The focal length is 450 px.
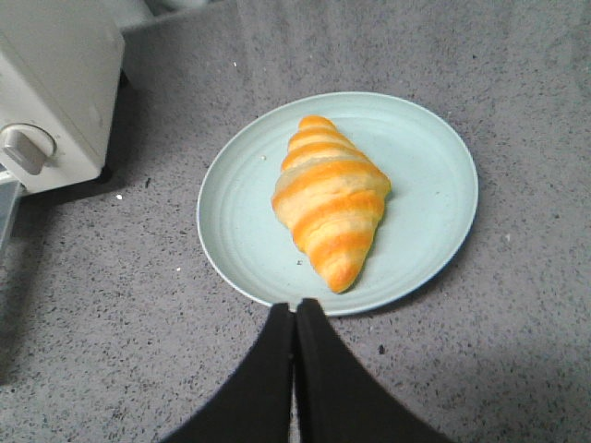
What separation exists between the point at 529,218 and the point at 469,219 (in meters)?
0.05

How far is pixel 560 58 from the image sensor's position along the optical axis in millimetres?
390

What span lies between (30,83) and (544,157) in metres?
0.36

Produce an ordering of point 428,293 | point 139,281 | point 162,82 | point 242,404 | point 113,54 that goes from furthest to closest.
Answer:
point 162,82, point 113,54, point 139,281, point 428,293, point 242,404

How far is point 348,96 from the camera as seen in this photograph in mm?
377

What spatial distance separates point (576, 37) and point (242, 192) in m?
0.32

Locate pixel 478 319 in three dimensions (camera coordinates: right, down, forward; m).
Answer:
(0.107, 0.064, 0.272)

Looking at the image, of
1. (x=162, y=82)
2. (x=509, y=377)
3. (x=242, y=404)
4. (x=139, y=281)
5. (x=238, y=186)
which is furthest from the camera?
(x=162, y=82)

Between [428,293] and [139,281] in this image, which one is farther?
[139,281]

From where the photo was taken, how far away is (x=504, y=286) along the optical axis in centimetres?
28.1

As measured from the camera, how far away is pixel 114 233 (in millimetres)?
372

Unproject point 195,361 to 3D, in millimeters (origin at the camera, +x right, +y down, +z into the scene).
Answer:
(-67, 96, 292)

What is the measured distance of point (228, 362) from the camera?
0.944ft

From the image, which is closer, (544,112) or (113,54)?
(544,112)

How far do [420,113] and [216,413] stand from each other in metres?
0.32

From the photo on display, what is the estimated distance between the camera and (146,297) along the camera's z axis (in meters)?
0.33

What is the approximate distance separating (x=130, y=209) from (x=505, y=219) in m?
0.29

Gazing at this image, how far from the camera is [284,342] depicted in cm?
9.0

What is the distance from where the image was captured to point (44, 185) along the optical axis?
37.3 cm

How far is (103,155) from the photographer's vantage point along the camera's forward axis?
0.38 meters

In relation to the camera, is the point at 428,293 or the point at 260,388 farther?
the point at 428,293

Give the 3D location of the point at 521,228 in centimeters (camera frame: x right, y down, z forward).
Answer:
(14.7, 1.1, 30.2)

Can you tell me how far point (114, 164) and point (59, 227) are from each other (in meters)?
0.07
